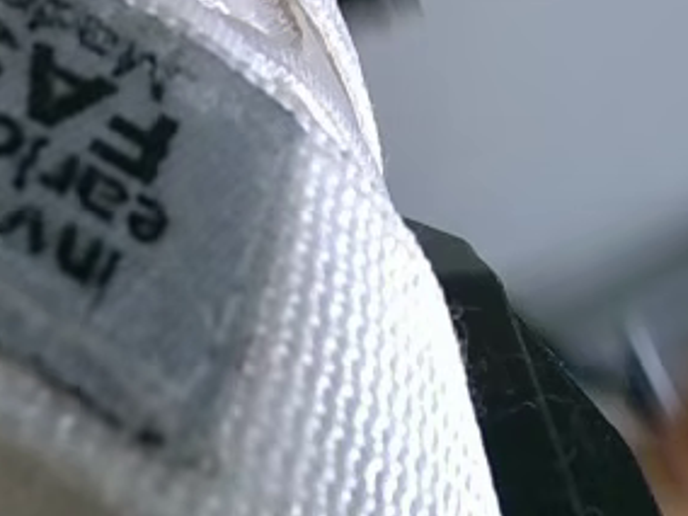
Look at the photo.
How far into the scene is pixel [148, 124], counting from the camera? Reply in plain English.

Pixel [148, 124] sits about 2.1 in away.

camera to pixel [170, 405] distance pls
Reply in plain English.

Around 2.0 in.

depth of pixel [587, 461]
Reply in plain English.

Maybe 2.6 in.

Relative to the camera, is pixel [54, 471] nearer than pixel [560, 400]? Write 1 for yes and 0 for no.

1

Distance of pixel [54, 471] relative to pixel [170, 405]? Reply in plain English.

Best guess: 0.3 in.

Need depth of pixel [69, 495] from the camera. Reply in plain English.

The camera is 1.8 in from pixel [69, 495].

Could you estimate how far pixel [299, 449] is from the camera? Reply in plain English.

2.1 in.

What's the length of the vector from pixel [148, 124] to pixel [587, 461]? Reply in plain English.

It comes to 1.4 in.

